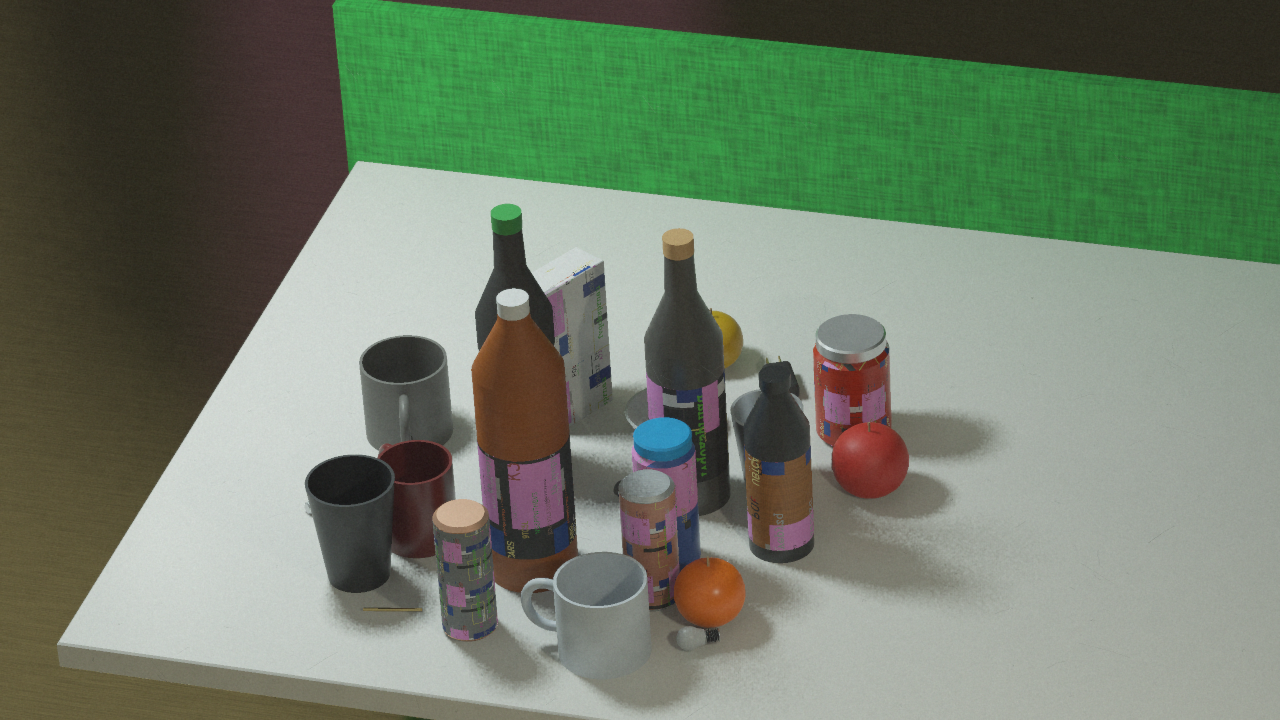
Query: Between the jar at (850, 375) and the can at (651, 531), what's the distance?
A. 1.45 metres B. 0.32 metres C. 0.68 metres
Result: B. 0.32 metres
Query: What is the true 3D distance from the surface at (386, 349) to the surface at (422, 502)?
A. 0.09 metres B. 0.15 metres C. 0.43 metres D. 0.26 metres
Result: D. 0.26 metres
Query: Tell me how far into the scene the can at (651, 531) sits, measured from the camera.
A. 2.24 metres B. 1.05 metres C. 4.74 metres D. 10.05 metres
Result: C. 4.74 metres
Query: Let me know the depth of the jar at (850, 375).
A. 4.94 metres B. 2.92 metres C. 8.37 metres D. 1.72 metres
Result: A. 4.94 metres
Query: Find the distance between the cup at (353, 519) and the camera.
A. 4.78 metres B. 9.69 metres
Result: A. 4.78 metres
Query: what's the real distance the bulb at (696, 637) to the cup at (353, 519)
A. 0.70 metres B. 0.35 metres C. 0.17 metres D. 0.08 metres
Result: B. 0.35 metres
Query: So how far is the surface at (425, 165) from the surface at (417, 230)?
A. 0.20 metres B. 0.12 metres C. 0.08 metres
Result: B. 0.12 metres
